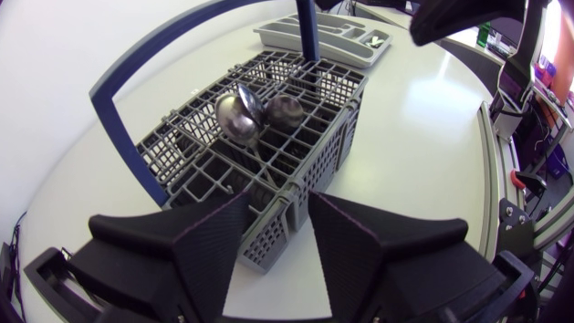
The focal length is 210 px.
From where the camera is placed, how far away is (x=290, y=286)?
19.0 cm

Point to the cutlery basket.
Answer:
(315, 170)

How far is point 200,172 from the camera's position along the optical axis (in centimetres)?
14.2

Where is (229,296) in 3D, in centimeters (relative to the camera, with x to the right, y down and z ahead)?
(-6.0, 14.9, 18.4)

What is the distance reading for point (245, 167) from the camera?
0.166 meters

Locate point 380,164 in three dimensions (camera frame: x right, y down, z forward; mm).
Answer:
(132, 6, 273)

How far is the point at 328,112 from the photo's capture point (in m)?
0.176

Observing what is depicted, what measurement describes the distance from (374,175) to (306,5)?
0.226 metres

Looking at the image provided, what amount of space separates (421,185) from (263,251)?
0.229m

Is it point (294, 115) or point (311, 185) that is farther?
point (311, 185)

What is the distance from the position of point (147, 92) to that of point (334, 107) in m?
0.531

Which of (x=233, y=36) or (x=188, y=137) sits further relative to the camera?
(x=233, y=36)

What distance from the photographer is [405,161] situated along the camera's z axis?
0.895 ft

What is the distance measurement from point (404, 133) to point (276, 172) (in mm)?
264

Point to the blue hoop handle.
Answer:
(106, 98)

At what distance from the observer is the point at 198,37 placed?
0.609m

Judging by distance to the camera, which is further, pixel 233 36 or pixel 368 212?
pixel 233 36

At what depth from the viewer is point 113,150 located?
331mm

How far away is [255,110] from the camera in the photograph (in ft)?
0.482
